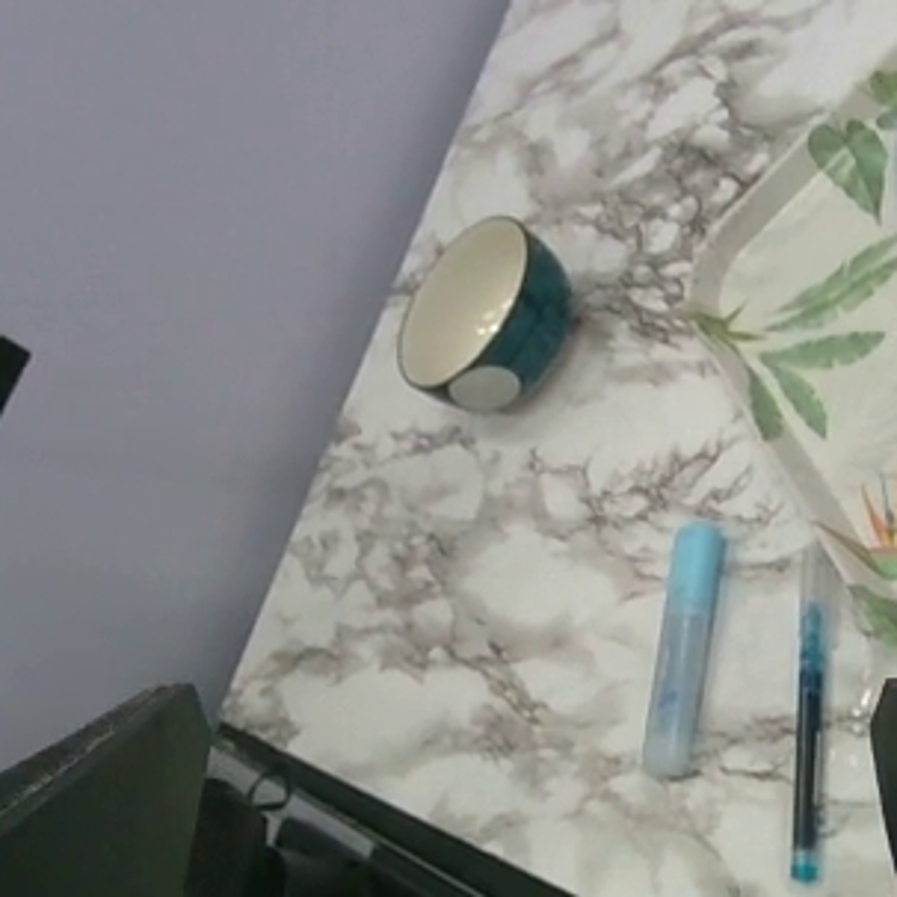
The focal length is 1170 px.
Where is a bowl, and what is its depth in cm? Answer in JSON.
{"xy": [492, 312], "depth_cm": 66.0}
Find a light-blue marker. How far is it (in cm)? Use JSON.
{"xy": [703, 543], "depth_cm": 54.2}
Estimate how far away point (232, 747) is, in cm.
80.9
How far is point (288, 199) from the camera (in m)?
0.87
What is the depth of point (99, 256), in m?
0.79
